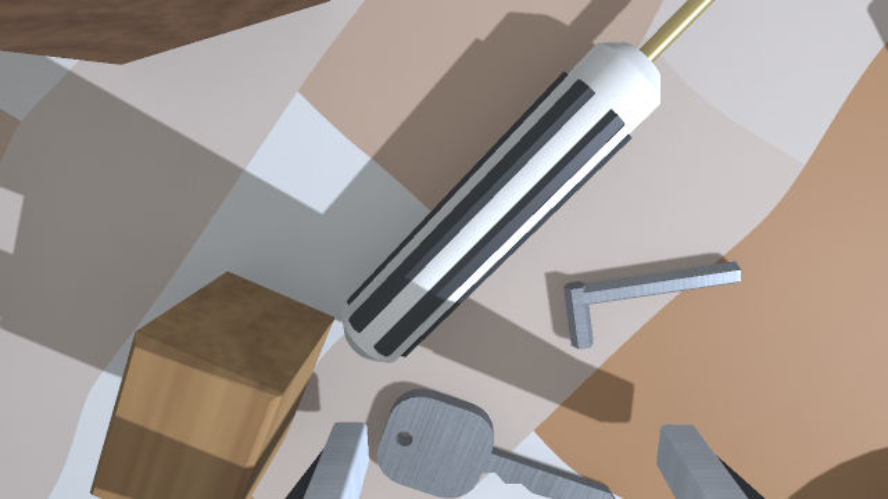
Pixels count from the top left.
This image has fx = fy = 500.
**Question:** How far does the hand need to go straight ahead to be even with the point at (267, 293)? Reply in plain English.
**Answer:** 7 mm from the fingertips.

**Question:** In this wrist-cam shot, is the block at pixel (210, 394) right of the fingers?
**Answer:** No

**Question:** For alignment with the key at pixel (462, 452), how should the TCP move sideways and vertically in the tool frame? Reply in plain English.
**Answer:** I'd say 10 mm left and 7 mm down.

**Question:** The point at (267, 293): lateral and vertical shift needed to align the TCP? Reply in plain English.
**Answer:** About 54 mm left and 31 mm up.

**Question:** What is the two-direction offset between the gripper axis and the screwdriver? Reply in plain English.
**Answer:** Move 3 mm left and 56 mm up.

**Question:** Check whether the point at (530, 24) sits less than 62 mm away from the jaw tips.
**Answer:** No

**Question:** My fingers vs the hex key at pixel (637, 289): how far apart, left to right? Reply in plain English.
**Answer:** Probably 25 mm right.

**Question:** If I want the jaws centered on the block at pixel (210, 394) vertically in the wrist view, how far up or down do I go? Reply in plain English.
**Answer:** The block at pixel (210, 394) is 25 mm up.

